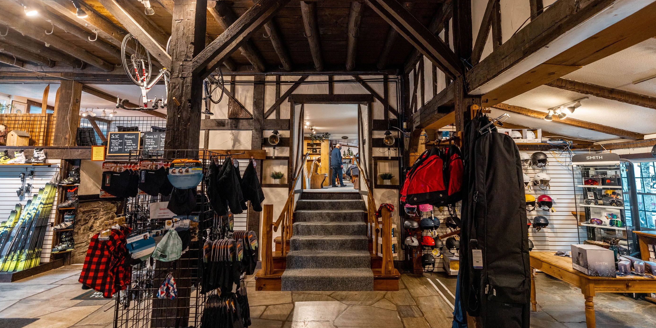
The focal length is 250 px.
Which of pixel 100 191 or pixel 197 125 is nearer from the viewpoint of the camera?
pixel 197 125

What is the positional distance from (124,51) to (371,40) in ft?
12.7

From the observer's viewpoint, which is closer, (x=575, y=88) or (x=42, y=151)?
(x=575, y=88)

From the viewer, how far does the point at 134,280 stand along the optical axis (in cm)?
228

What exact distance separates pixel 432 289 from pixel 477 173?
10.6ft

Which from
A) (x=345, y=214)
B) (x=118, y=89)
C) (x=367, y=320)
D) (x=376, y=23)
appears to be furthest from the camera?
(x=118, y=89)

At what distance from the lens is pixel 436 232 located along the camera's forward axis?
5.40 meters

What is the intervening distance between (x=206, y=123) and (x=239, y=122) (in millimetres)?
755

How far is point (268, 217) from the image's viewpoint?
3.91 meters

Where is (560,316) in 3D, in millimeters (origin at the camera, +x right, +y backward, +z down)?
(3295, -3501, 2155)

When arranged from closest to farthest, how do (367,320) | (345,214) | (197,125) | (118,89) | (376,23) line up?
(197,125) → (367,320) → (376,23) → (345,214) → (118,89)

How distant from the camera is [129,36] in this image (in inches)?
128

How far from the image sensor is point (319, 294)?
4.00 meters

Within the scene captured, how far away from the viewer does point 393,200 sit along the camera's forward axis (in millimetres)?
5461

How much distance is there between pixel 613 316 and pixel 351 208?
4.22m

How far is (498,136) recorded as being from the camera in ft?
6.28

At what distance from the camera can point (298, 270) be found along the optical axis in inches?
161

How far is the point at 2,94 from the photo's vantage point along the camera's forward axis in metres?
6.74

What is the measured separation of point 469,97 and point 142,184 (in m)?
3.31

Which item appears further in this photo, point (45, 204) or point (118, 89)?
point (118, 89)

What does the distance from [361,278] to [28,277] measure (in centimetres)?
640

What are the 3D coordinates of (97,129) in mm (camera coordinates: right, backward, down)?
(-5665, -6059, -843)

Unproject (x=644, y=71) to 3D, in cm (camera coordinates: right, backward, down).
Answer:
(367, -287, -107)
